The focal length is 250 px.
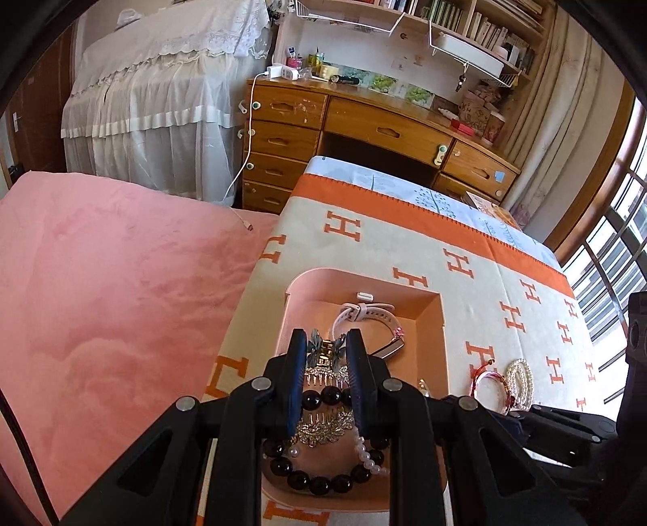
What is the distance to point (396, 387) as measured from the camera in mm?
76

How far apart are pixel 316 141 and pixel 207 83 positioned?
1.705 feet

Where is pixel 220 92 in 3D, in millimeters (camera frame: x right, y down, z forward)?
(-417, -748, 752)

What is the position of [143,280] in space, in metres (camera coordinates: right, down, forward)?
(-0.305, 0.009, 0.346)

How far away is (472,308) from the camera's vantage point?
267 mm

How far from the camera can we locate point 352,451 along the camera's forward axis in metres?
0.152

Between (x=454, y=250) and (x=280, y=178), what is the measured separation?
90.9cm

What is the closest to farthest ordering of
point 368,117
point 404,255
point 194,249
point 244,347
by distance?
point 244,347
point 404,255
point 194,249
point 368,117

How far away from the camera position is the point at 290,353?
0.325 ft

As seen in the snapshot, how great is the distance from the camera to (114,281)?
0.330 m

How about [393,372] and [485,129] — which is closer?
[393,372]

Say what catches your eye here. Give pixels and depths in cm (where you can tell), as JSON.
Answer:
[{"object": "black bead bracelet", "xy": [320, 482]}, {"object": "pink box", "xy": [439, 344], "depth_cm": 18.2}, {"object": "small hair clip", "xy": [324, 353]}]

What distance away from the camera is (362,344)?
10.4cm

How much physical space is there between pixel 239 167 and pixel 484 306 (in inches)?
46.27

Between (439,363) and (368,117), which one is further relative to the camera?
(368,117)

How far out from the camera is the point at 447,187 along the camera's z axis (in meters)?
0.893

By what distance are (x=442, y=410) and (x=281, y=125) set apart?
3.417ft

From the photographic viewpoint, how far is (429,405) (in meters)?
0.069
